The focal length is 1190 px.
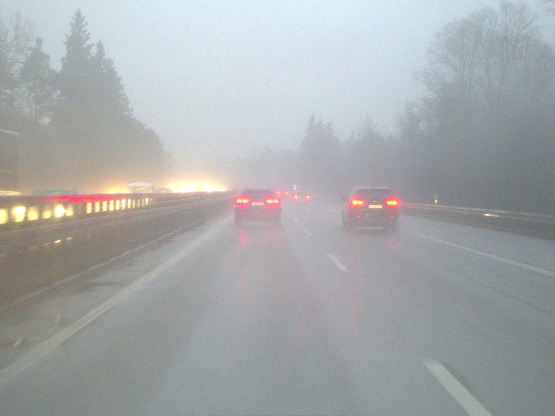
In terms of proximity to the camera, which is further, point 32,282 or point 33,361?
point 32,282

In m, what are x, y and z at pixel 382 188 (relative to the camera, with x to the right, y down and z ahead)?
(3.69, -0.69, 41.82)

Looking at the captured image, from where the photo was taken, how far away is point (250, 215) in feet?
151

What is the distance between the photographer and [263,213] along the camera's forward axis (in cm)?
4609

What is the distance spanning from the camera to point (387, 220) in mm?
41949

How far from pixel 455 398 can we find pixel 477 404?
0.24m

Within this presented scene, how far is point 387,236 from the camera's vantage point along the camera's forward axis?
4181 cm

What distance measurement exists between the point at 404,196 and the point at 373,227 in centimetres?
156

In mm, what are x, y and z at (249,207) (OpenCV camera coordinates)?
(-1072, -36, 46103)

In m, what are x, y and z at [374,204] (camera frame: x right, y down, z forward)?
(3.42, -0.13, 41.86)

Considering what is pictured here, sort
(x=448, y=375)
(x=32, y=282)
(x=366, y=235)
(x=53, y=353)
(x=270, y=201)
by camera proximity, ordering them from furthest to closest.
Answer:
(x=270, y=201)
(x=366, y=235)
(x=32, y=282)
(x=53, y=353)
(x=448, y=375)

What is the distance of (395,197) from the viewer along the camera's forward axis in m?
41.8

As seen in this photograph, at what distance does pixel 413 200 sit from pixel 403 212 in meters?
0.54

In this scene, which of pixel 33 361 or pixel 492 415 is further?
pixel 33 361

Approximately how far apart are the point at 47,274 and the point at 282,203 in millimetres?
28392

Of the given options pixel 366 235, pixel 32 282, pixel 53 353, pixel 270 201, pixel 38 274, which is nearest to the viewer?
pixel 53 353

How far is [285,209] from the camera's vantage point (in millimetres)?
46033

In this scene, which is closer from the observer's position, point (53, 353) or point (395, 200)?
point (53, 353)

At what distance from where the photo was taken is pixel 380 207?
137 ft

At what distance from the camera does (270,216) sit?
46118 millimetres

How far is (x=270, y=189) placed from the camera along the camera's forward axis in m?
46.0

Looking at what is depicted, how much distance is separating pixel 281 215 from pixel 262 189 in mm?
1232

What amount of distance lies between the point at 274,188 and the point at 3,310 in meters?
33.5
